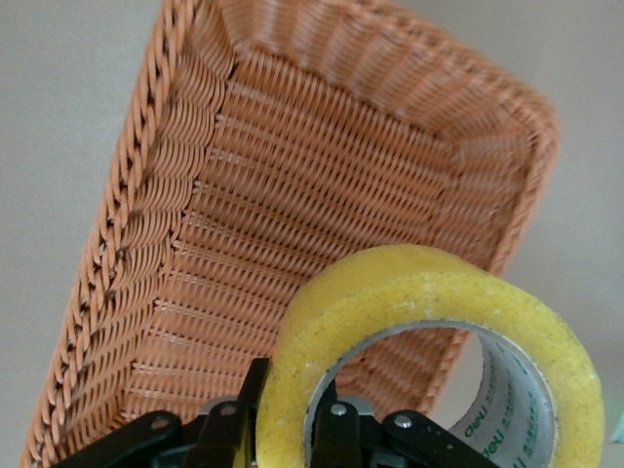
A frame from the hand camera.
What depth would a depth sensor at the camera report for the tape at <429, 292>?
[a] 18.9 centimeters
[b] 11.7 centimeters
[c] 4.5 centimeters
[d] 7.2 centimeters
b
Quick one: the spot at <549, 41> nearer the lens than the spot at <521, 282>?
[a] Yes
[b] No
a
Say the depth of the basket at <292, 175>.
[a] 37.0 centimeters
[b] 74.5 centimeters
[c] 26.1 centimeters
[d] 52.5 centimeters
c
